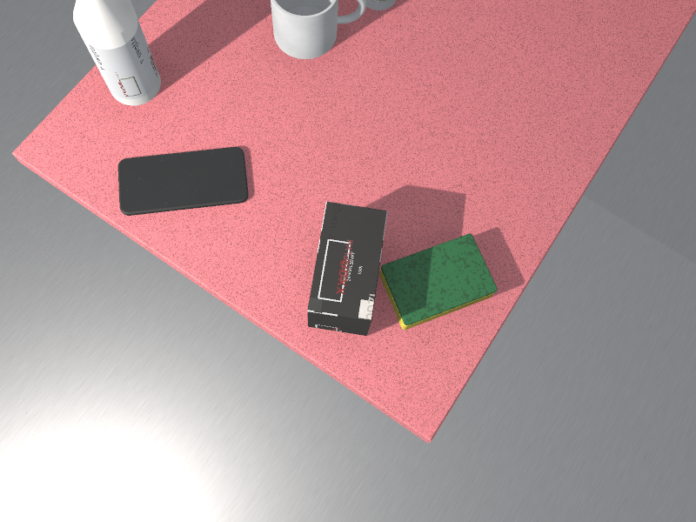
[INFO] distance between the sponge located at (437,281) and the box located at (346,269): 11.6 cm
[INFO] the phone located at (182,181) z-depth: 82.5 cm
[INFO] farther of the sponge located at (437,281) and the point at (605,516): the point at (605,516)
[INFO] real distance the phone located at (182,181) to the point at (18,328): 107.7 cm
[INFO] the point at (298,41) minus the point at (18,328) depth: -81.7 cm
